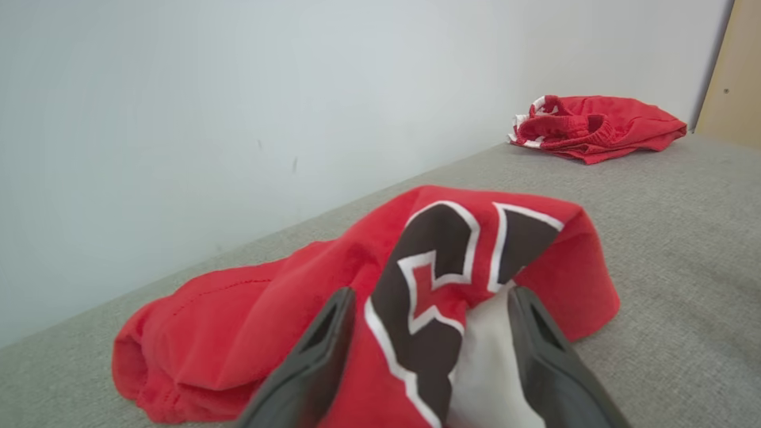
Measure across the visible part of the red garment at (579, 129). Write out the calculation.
Real size ≈ 19.4 cm
Endpoints: (514, 128), (686, 131)
Size in pixels = √((686 - 514)² + (131 - 128)²) = 172 px
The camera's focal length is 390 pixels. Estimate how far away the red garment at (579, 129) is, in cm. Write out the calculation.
Distance from the camera = focal length · real size / size in pixels = 390 · 19.4 / 172 = 44.0 cm
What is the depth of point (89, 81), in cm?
32.3
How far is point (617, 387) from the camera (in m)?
0.185
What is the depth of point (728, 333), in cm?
21.1
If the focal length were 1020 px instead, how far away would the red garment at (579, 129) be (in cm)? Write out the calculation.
Distance from the camera = focal length · real size / size in pixels = 1020 · 19.4 / 172 = 115.0 cm
